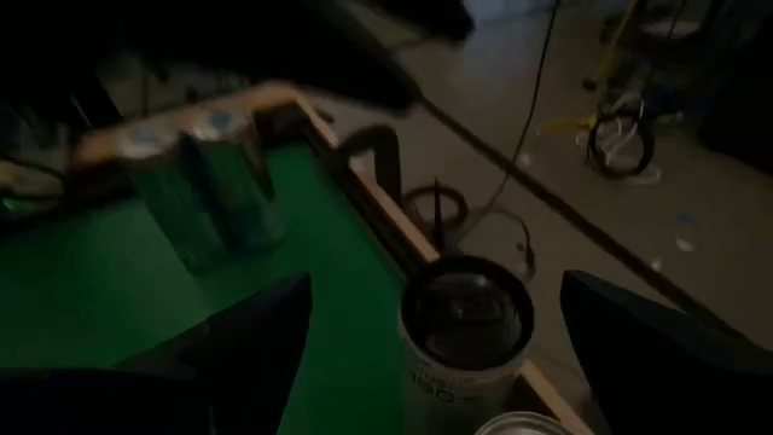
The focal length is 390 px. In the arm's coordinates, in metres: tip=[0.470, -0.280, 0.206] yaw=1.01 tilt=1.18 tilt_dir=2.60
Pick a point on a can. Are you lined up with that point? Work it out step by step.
Can: at (224, 133)
Where the gripper would land, going straight down: (423, 389)
Offset right in the image ≈ -0.144 m
Offset up in the image ≈ 0.203 m
Image right, in the arm's axes = (cos(yaw), sin(yaw)) = (cos(1.01), sin(1.01)) = (0.532, 0.847)
Image up, in the arm's axes = (-sin(yaw), cos(yaw)) = (-0.847, 0.532)
Move = offset right * image right + offset up * image up = -0.144 * (0.532, 0.847) + 0.203 * (-0.847, 0.532) = (-0.249, -0.014) m
Target = tip + move = (0.470, -0.280) + (-0.249, -0.014) = (0.221, -0.294) m
Length of the move = sqrt((-0.249)^2 + (-0.014)^2) = 0.249 m
Lined up (within 0.02 m)? 0.249 >= 0.02, so no
